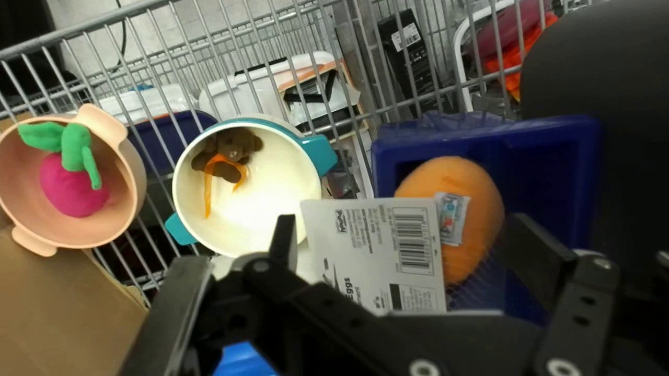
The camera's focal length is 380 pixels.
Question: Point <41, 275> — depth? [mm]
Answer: 355 millimetres

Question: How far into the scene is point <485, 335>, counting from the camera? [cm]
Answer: 8.9 centimetres

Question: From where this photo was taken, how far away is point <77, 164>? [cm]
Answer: 31.1 centimetres

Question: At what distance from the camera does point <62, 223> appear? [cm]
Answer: 35.0 centimetres

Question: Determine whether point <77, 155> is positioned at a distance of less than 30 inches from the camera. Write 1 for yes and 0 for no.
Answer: 1

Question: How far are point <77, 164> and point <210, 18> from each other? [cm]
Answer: 79.4 centimetres

